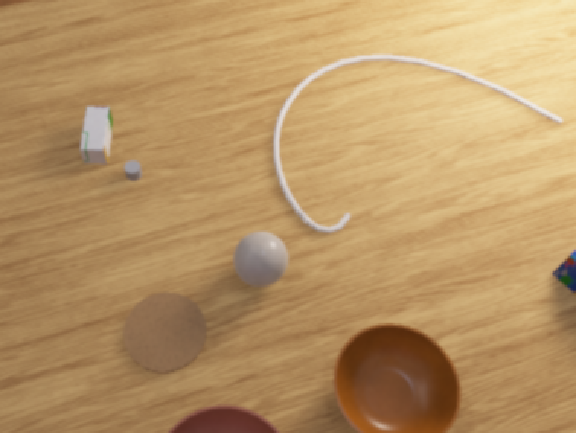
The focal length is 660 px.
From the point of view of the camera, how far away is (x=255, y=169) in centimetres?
84.2

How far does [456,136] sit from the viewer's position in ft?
2.925

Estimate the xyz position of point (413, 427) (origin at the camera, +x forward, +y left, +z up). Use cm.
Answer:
(69.0, -12.8, -21.7)

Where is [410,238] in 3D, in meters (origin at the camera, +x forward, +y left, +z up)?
(0.810, -0.148, -0.027)

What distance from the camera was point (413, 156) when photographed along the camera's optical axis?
2.857ft

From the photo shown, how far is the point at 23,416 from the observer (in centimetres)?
67.0

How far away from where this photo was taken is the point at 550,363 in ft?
2.450

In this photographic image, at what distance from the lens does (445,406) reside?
68.8 cm

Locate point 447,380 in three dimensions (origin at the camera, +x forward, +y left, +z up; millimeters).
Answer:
(697, -164, -169)

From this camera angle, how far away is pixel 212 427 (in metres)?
0.669

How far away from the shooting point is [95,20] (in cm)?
95.1

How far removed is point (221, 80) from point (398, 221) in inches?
12.41

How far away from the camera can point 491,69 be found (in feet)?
3.134
